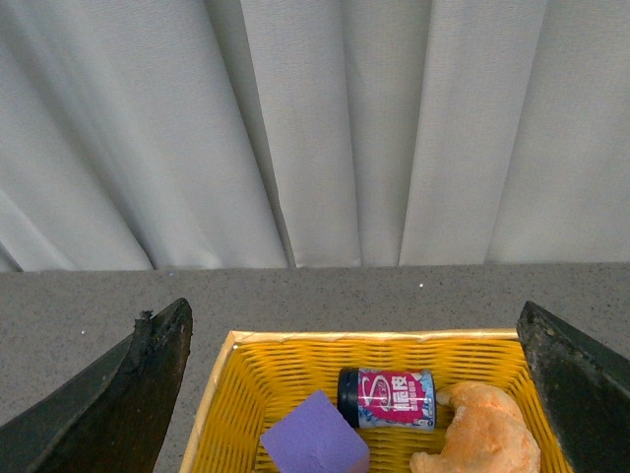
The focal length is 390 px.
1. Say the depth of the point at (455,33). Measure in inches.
Around 10.5 inches
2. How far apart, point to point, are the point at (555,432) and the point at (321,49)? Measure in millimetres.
Around 268 millimetres
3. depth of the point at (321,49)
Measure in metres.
Around 0.280 metres
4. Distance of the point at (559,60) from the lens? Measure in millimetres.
Around 301 millimetres
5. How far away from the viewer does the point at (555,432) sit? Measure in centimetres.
Around 8.6 centimetres
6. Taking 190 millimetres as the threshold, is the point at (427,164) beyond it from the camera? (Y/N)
Y
